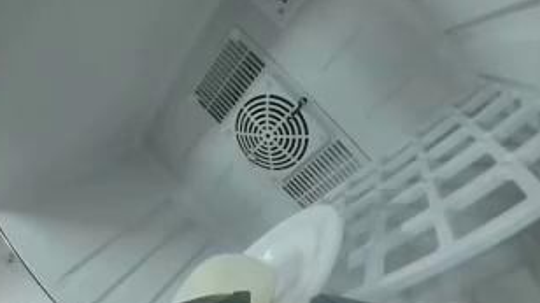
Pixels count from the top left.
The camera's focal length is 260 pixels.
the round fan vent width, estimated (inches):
3.1
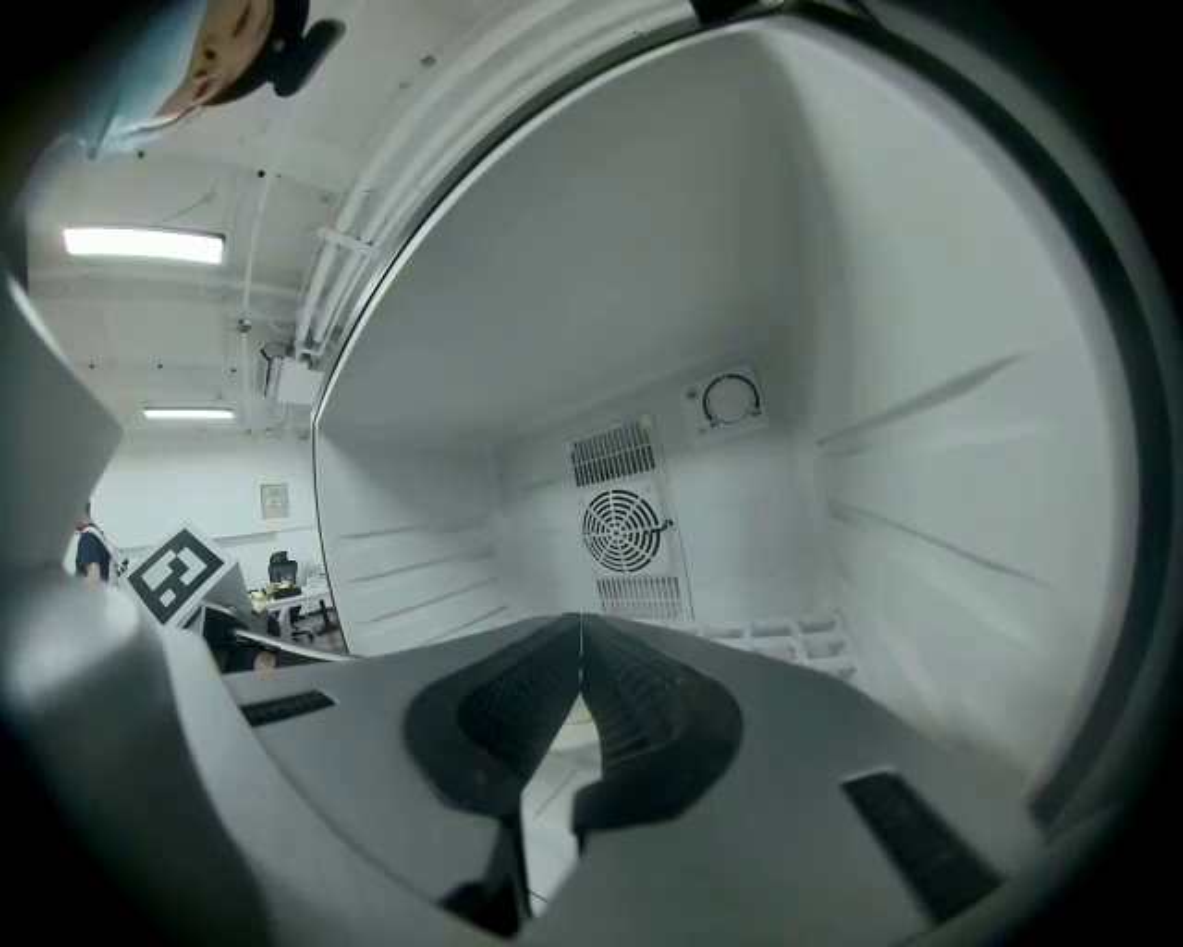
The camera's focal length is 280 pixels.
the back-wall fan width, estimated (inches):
3.3
